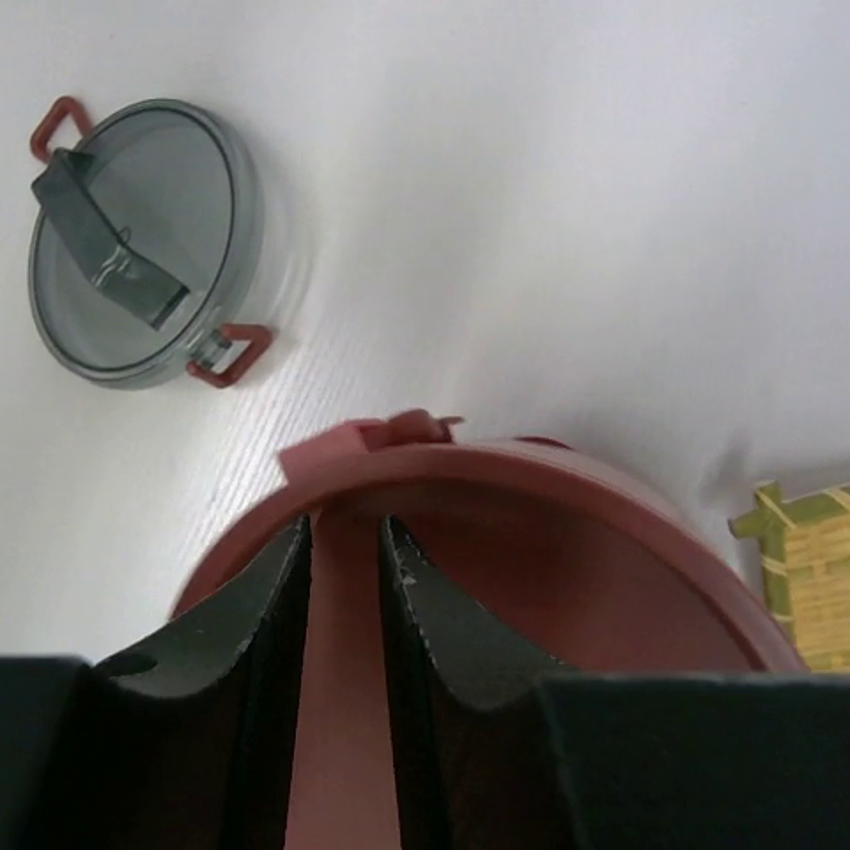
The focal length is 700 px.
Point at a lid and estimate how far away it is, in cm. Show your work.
Pixel: (147, 229)
Edges: (143, 385), (148, 102)
Size in the image = sqrt((148 - 143)^2 + (385 - 102)^2) = 283 px
True size ≈ 13.9 cm
Distance from the camera = focal length * true size / size in the image = 700 * 13.9 / 283 = 34.4 cm
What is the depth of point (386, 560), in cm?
12.9
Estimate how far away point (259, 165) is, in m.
0.340
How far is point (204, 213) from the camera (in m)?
0.314
